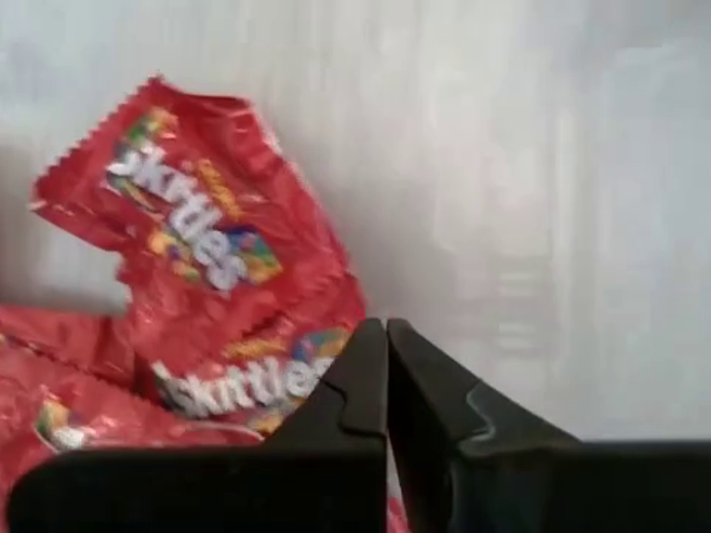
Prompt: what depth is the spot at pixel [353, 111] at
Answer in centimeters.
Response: About 15.1 cm

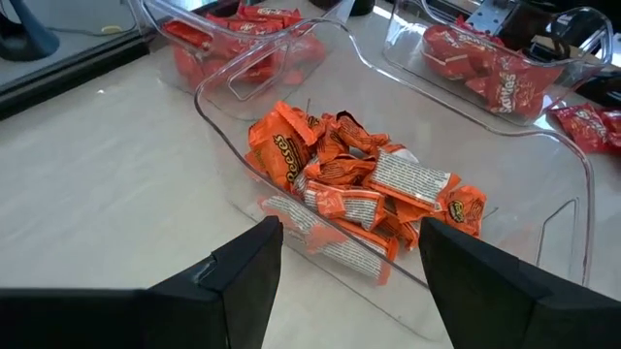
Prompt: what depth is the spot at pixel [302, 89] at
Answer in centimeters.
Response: About 38.4 cm

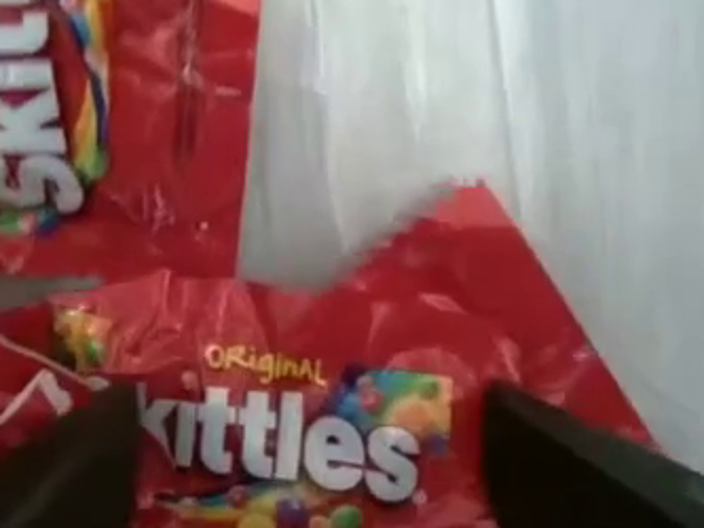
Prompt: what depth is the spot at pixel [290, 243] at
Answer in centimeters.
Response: About 12.0 cm

